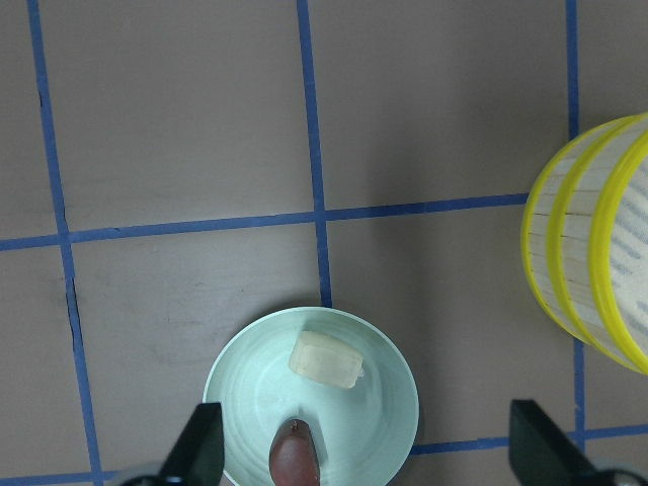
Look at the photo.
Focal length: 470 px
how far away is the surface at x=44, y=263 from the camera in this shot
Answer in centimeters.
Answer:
44.3 cm.
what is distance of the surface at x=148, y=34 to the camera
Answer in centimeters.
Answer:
42.3 cm.
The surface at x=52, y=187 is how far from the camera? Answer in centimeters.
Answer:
43.6 cm.
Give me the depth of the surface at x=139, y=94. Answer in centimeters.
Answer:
42.8 cm.
